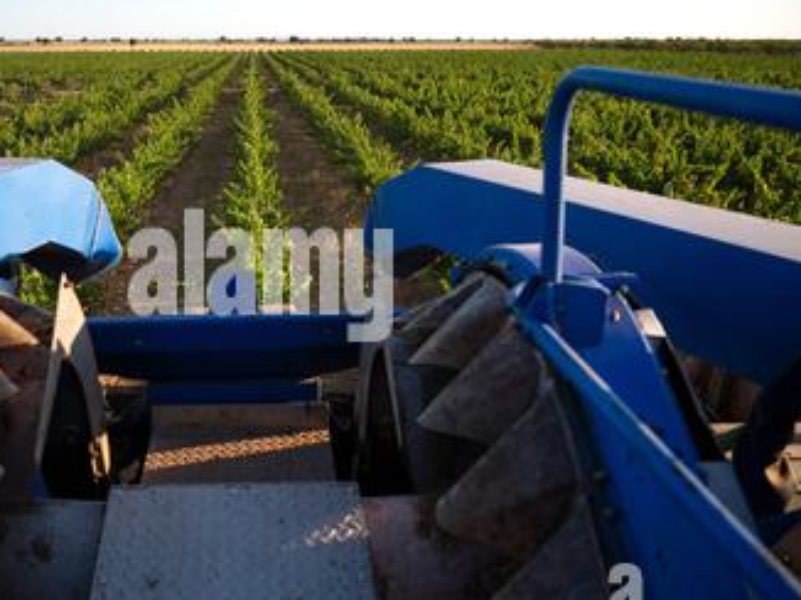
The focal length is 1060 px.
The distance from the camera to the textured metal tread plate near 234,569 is 2.24 m.
